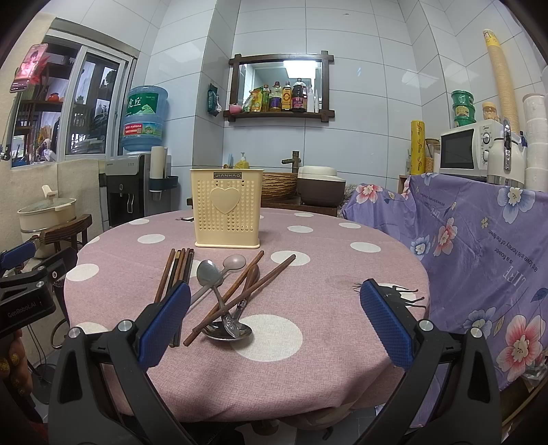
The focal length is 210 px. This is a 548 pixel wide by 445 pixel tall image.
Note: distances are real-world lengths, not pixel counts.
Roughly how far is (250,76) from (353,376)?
67.57 inches

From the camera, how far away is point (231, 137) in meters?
1.432

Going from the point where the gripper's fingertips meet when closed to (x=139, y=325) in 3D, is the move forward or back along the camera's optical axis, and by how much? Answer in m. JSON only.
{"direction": "back", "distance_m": 0.066}

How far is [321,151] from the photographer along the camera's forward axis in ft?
4.413

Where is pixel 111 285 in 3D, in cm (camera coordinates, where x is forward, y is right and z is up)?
(22.5, -23.4, -9.2)

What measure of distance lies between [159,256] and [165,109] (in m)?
1.091

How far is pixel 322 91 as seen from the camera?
1220 millimetres

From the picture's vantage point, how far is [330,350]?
162mm

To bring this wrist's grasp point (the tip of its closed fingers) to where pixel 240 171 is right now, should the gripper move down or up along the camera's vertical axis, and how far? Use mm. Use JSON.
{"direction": "up", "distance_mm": 127}

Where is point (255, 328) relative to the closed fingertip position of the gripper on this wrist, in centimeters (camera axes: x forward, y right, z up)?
(6.4, -2.0, -7.2)

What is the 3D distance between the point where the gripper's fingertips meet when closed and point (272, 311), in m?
0.115

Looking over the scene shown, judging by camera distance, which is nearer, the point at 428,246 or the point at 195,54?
the point at 428,246

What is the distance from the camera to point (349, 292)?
0.867 feet

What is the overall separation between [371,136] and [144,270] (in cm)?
145.7

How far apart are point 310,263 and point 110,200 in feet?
3.887

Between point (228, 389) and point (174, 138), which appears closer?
point (228, 389)

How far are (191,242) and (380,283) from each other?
376 millimetres

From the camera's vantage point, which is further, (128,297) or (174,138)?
(174,138)

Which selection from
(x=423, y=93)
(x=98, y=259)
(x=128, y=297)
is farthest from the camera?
(x=423, y=93)

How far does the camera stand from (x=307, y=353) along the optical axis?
0.160m

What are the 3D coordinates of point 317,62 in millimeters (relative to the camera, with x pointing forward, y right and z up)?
(1188, 313, 1147)

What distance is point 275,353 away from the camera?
160 mm

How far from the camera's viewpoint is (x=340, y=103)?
1.239 metres

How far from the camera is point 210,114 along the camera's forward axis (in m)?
1.208

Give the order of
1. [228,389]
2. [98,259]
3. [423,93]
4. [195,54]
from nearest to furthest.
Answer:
[228,389] → [98,259] → [195,54] → [423,93]

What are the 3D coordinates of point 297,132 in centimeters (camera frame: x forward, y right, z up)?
(134.3, 15.4, 60.5)

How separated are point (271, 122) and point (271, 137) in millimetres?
114
